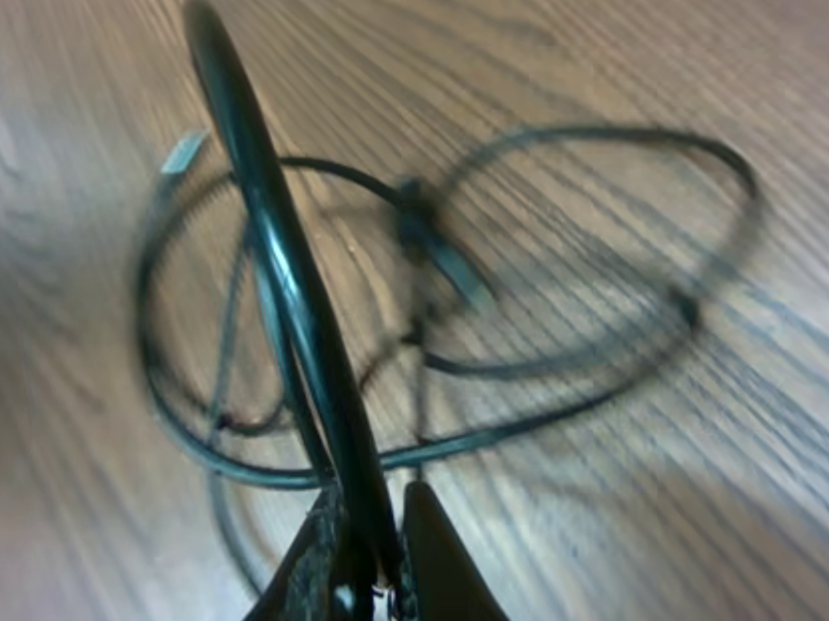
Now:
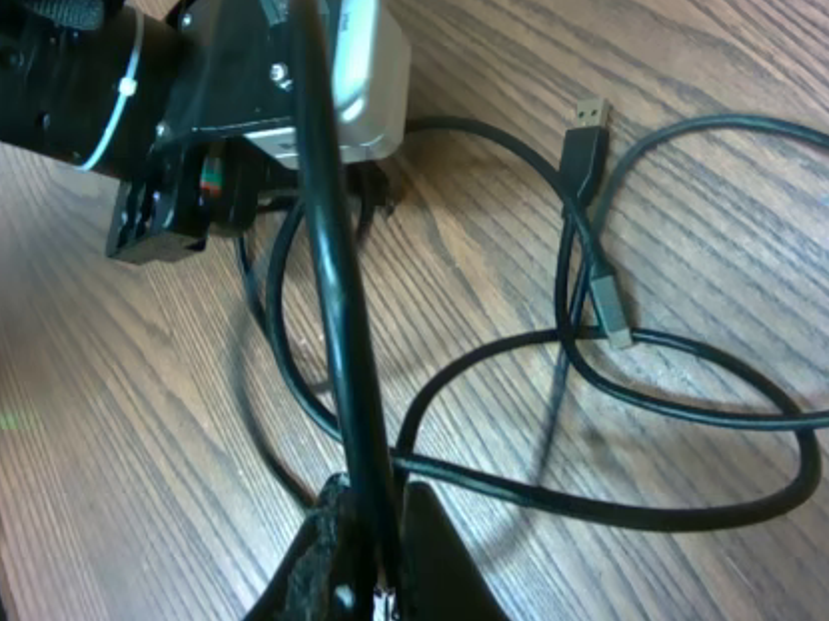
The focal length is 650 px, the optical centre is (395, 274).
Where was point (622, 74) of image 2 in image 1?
[577, 180]
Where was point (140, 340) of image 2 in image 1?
[71, 405]
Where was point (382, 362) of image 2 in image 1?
hidden
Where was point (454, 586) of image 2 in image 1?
on the gripper
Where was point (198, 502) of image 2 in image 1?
[113, 588]
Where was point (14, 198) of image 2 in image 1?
out of view
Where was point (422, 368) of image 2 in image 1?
hidden
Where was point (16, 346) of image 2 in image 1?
out of view
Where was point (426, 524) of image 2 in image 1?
on the gripper
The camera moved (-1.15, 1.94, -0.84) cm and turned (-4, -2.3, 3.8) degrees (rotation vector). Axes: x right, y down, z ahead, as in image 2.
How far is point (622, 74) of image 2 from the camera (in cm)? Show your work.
In image 1: (577, 180)
Lens distortion: small
With the camera's turn undone = (577, 180) rotated by (4, 2.3, -3.8) degrees = (600, 119)
Parallax in y = 119 − 74 = 45 px
Pixels from centre = 119 − 274 = -155 px
Depth = (focal length × move down − pixels from centre × move ahead) / parallax = (650 × 1.94 − (-155) × (-0.84)) / 45 = (1261 − 130.2) / 45 = 1130.8 / 45 = 25.1 cm
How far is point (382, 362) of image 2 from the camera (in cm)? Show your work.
In image 1: hidden, so can't triangulate
Estimated depth ≈ 28.6 cm
